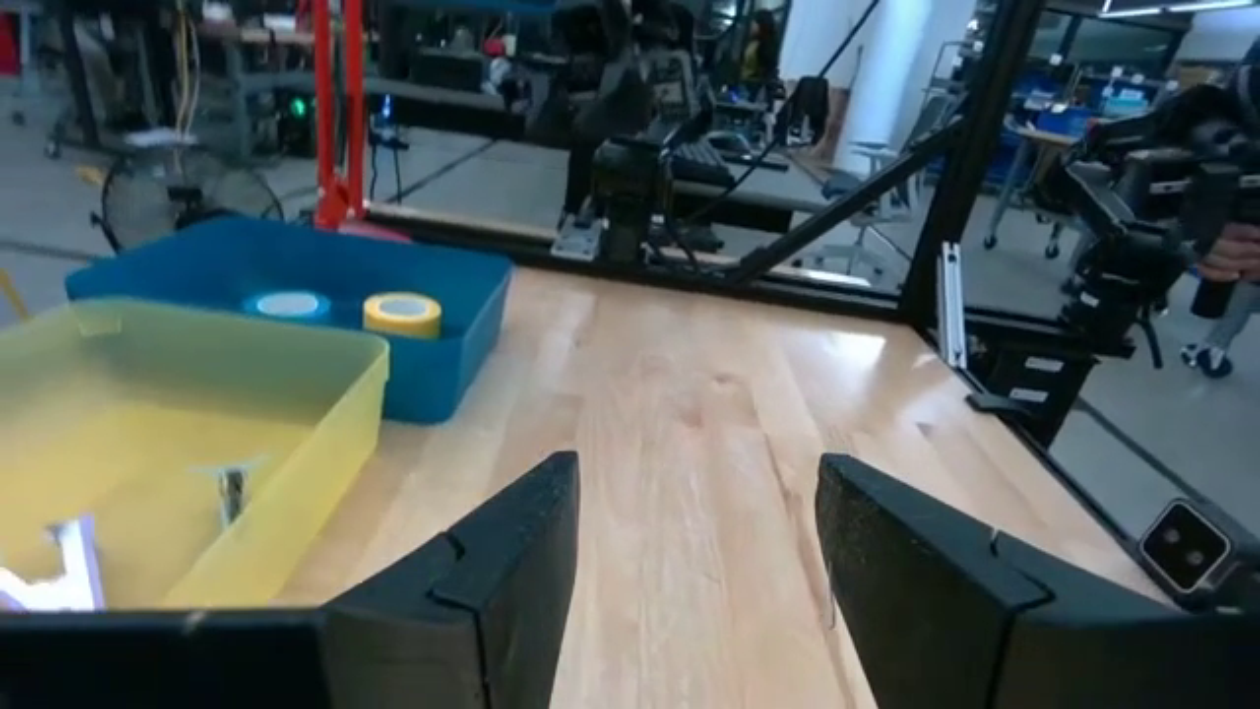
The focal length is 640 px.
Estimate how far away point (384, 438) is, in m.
0.41
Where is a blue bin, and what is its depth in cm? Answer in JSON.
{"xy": [229, 258], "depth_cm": 54.2}
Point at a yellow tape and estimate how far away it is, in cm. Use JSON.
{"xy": [400, 314], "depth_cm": 51.2}
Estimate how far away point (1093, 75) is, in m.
3.99
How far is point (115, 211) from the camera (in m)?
2.22
